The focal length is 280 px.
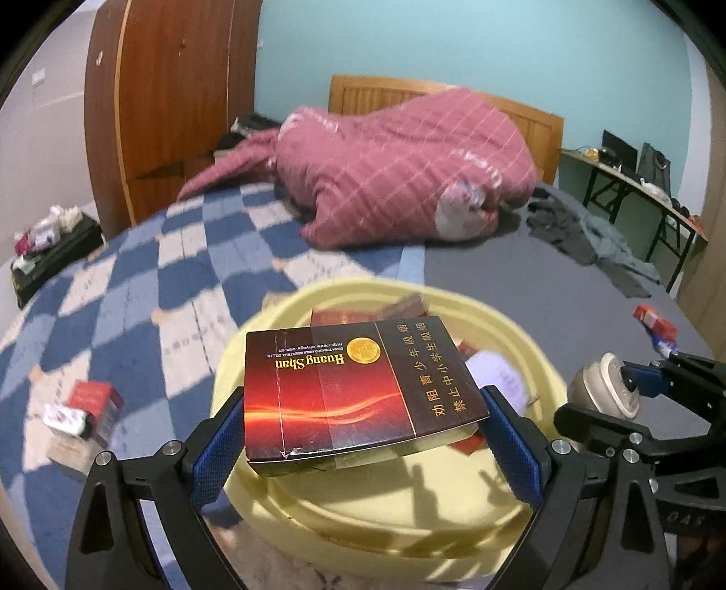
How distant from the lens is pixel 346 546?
0.373ft

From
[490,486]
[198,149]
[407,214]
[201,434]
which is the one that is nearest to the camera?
[201,434]

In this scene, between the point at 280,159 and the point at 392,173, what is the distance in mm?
305

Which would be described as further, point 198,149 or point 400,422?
point 198,149

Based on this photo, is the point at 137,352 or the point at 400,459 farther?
the point at 137,352

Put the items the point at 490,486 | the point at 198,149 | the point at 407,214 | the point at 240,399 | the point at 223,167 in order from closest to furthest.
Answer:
the point at 240,399, the point at 490,486, the point at 407,214, the point at 223,167, the point at 198,149

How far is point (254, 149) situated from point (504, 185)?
650 millimetres

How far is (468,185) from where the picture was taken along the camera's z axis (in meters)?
0.404

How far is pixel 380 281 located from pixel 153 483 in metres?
0.276

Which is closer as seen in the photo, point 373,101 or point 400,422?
point 400,422

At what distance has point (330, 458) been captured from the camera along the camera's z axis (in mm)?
79

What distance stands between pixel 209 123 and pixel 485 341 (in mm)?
1663

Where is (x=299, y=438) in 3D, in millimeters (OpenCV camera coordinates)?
(-20, 45, 80)

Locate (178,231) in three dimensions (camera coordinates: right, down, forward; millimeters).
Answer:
(-365, -131, 466)

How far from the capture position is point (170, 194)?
1125 millimetres

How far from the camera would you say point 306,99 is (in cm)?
151.4

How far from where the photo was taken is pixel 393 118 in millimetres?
593

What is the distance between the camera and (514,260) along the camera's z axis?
0.467 meters

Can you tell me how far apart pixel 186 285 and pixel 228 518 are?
0.300 m

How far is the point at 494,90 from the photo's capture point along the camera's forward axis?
1240mm

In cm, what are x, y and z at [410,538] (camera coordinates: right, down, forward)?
(2.8, 14.3, 12.0)

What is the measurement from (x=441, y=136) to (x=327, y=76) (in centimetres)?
142.5

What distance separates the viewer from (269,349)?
0.104m
